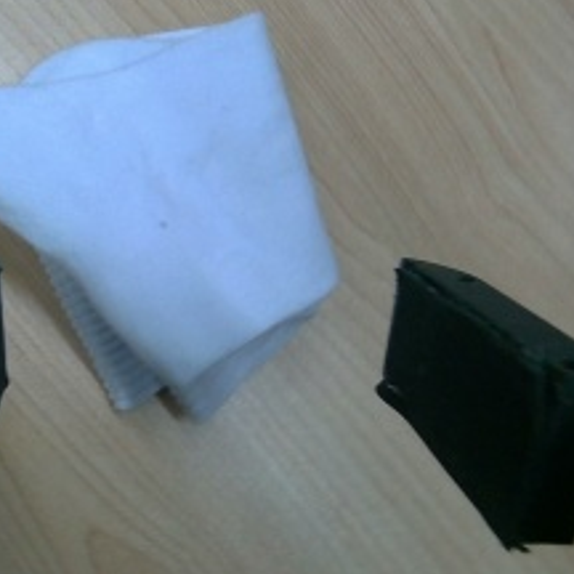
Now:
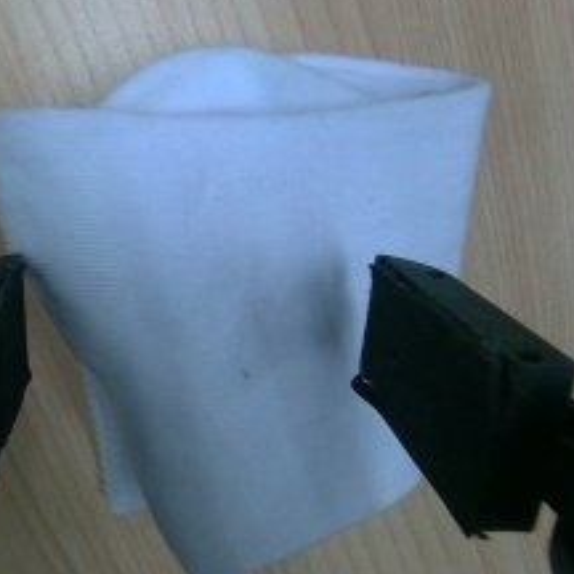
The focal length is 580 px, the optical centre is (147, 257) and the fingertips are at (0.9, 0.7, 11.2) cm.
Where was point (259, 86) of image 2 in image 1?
[110, 58]
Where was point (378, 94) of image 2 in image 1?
[187, 38]
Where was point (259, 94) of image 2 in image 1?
[112, 63]
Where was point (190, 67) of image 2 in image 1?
[61, 60]
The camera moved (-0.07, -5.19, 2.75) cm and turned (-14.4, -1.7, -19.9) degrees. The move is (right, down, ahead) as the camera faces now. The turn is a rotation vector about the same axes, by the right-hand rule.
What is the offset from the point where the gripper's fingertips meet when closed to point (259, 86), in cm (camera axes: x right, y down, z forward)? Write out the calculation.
Same point in image 1: (110, 58)
Lens distortion: small
Corrected for the turn = (110, 58) rotated by (14.4, 1.7, 19.9) degrees = (230, -119)
Shift in y = -119 − 86 = -205 px
Pixels from centre = -119 − 257 = -376 px
Depth = (focal length × move down − pixels from centre × move ahead) / shift = (580 × (-5.19) − (-376) × 2.75) / (-205) = (-3010.2 − (-1034)) / (-205) = -1976.2 / (-205) = 9.6 cm
Right of the camera = (x − centre x) × depth / focal length = (259 − 147) × 9.6 / 580 = 1.9 cm
Down from the camera = (y − centre y) × depth / focal length = (86 − 257) × 9.6 / 580 = -2.8 cm
From the fingertips = (right, down, depth) − fingertips = (1.9, -2.8, 9.6) − (0.9, 0.7, 11.2) = (1.0, -3.5, -1.6) cm
Would the fingertips close on that exact spot? no
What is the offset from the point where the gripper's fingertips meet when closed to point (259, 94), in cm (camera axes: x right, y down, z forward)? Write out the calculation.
Same point in image 1: (112, 63)
Lens distortion: small
Corrected for the turn = (112, 63) rotated by (14.4, 1.7, 19.9) degrees = (230, -112)
Shift in y = -112 − 94 = -206 px
Pixels from centre = -112 − 257 = -369 px
Depth = (focal length × move down − pixels from centre × move ahead) / shift = (580 × (-5.19) − (-369) × 2.75) / (-206) = (-3010.2 − (-1014.75)) / (-206) = -1995.45 / (-206) = 9.7 cm
Right of the camera = (x − centre x) × depth / focal length = (259 − 147) × 9.7 / 580 = 1.9 cm
Down from the camera = (y − centre y) × depth / focal length = (94 − 257) × 9.7 / 580 = -2.7 cm
From the fingertips = (right, down, depth) − fingertips = (1.9, -2.7, 9.7) − (0.9, 0.7, 11.2) = (1.0, -3.4, -1.5) cm
Would the fingertips close on that exact spot? no
